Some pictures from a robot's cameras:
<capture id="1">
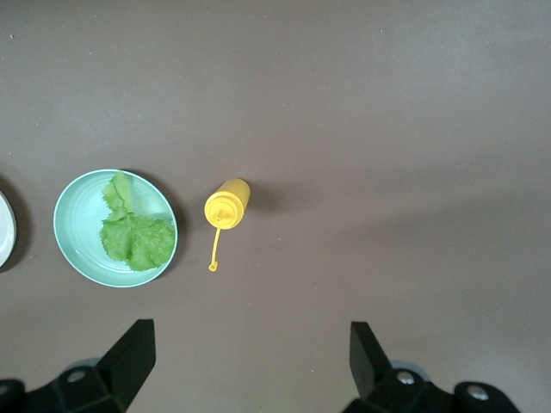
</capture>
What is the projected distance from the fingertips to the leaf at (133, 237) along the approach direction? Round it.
38 centimetres
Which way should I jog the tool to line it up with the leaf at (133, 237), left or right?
Left
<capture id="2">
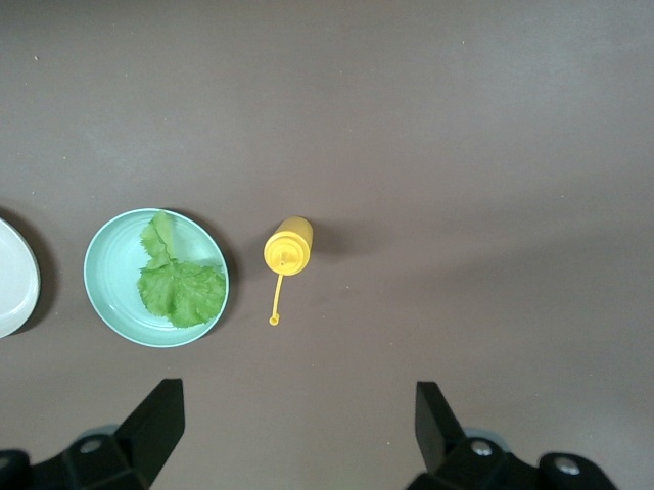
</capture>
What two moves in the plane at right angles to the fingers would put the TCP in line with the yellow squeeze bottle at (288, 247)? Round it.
3 centimetres left, then 3 centimetres up
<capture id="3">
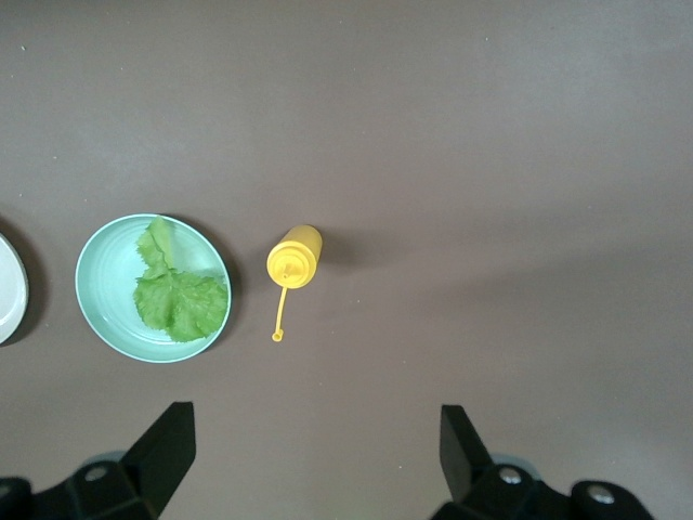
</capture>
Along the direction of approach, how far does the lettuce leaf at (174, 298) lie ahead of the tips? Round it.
38 centimetres
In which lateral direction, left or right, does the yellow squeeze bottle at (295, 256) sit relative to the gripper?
Left
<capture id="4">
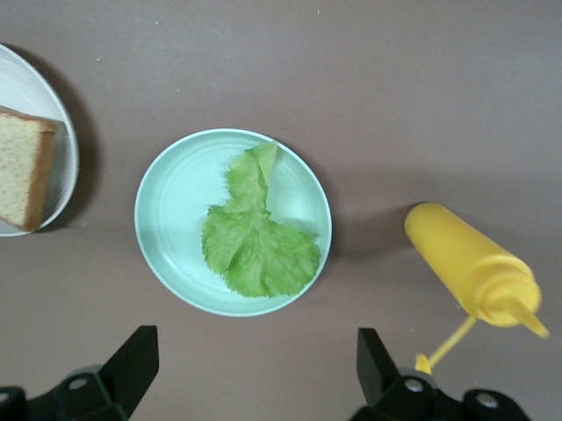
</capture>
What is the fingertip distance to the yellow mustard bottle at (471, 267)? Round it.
15 centimetres
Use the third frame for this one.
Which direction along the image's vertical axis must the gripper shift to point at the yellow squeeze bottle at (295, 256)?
Up
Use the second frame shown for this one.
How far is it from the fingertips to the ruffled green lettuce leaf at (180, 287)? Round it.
44 centimetres
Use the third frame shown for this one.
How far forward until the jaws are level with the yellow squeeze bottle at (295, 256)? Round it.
24 centimetres
